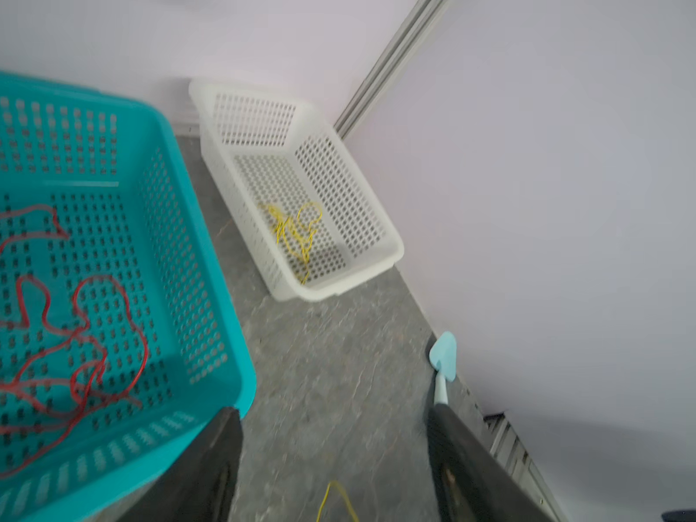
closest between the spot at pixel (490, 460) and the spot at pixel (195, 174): spot at pixel (490, 460)
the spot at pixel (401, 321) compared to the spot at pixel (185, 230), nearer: spot at pixel (185, 230)
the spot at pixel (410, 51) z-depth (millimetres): 607
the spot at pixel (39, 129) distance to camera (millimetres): 282
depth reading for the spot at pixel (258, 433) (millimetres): 342
